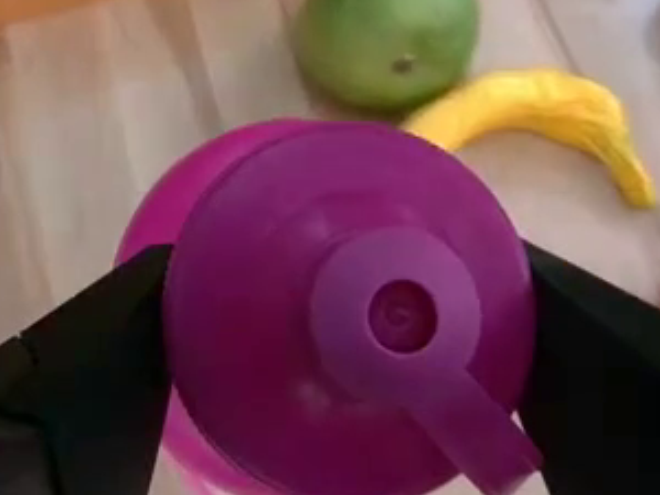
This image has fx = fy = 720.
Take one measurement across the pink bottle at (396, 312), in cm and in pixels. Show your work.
Physical span ≈ 4.6 cm
Edge pixels: (170, 369), (529, 280)
Span in pixels = sqrt((529 - 170)^2 + (369 - 280)^2) = 370 px
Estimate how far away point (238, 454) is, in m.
0.086
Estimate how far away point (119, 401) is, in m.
0.078
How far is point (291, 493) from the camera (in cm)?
8.7
